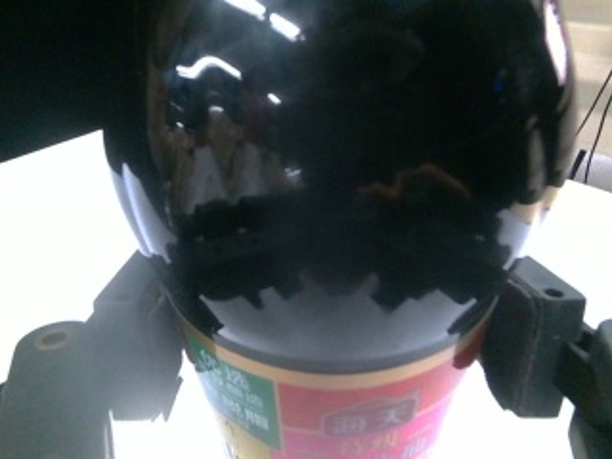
**Which sits closer to the camera, the spot at pixel [375, 171] or the spot at pixel [576, 437], in this frame?**
spot at pixel [375, 171]

**Please report the distance between the lens and the bottle at [337, 192]. Measure in centimeters. Digits only.**
4.4

**Depth to the spot at pixel [75, 144], please. Measure in centimeters. Digits only.**
41.2

**nearer the camera? the spot at pixel [391, 316] or the spot at pixel [517, 364]**
spot at pixel [391, 316]

